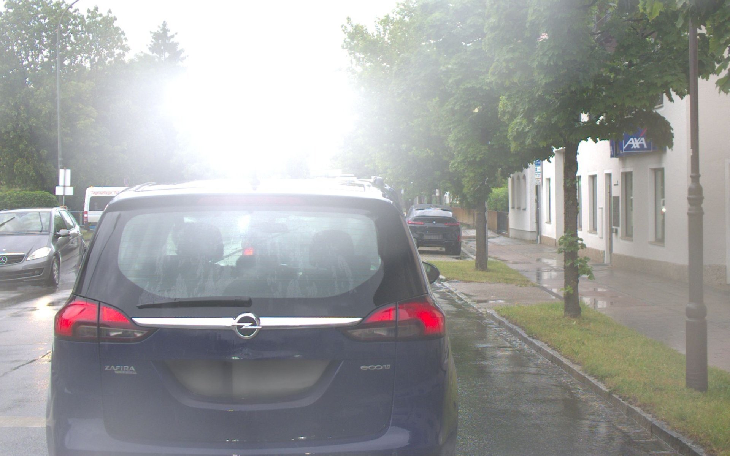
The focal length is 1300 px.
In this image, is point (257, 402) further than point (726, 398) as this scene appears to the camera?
No

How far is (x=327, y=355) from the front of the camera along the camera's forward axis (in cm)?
518

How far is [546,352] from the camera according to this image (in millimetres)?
13790

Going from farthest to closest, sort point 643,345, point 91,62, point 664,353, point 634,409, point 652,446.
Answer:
point 91,62, point 643,345, point 664,353, point 634,409, point 652,446

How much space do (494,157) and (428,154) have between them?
25411 millimetres

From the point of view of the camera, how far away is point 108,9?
58.5 metres

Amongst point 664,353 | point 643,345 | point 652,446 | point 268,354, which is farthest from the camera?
point 643,345

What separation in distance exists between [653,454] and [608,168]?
92.4 feet

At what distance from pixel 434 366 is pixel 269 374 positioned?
66cm

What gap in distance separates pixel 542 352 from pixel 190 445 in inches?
368

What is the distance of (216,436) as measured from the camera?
16.8ft

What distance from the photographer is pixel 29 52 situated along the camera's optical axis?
56019 millimetres

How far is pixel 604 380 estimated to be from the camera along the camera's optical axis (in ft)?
35.9

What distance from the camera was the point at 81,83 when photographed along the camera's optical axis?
55.3 m

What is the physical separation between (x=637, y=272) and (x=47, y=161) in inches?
1267

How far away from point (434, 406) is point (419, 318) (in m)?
0.37

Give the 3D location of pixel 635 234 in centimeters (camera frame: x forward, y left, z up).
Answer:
(3195, -670, -28)

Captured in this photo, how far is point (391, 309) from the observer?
5.25 meters

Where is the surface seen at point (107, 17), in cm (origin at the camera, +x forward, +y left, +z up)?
(5822, 1141, 915)

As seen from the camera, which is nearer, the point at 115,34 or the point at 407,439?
the point at 407,439

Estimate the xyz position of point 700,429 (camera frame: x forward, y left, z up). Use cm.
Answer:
(835, -216, -132)

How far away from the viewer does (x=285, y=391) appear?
5169 millimetres
